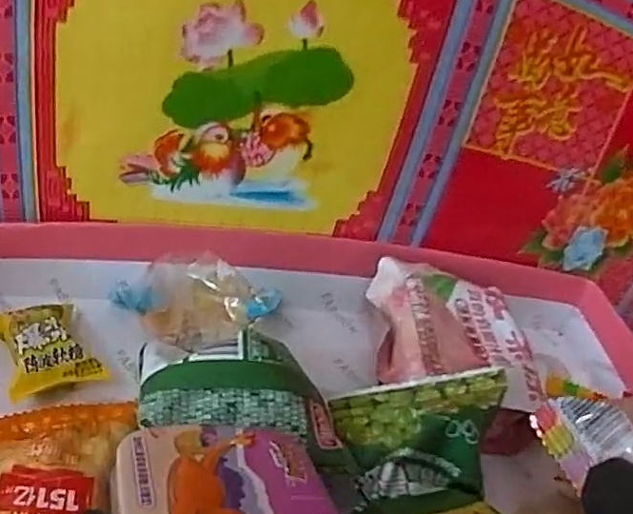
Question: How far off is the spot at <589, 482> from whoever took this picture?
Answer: Approximately 13.2cm.

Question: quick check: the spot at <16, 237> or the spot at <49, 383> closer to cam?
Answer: Going with the spot at <49, 383>.

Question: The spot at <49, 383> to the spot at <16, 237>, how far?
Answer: I get 6.1cm.

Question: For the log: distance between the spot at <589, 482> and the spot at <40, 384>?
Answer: The distance is about 15.9cm.

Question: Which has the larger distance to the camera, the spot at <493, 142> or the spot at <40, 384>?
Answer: The spot at <493, 142> is further.

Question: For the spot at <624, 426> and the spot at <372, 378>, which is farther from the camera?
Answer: The spot at <372, 378>, by depth.

